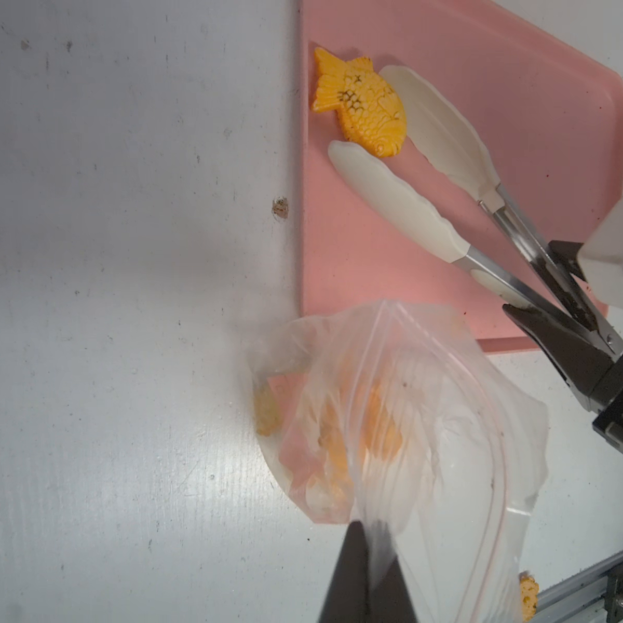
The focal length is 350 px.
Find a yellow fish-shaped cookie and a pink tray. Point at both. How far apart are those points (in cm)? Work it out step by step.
Yellow fish-shaped cookie: pixel (353, 92), depth ~ 20.2 cm
Pink tray: pixel (544, 102), depth ~ 28.4 cm
Difference across the image ~ 16.2 cm
Depth difference = 28.4 - 20.2 = 8.2 cm
Total distance = sqrt(difference across the image**2 + depth difference**2) = sqrt(16.2**2 + 8.2**2) = 18.2 cm
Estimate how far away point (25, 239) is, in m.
0.156
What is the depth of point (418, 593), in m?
0.096
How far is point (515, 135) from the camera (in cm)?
27.5
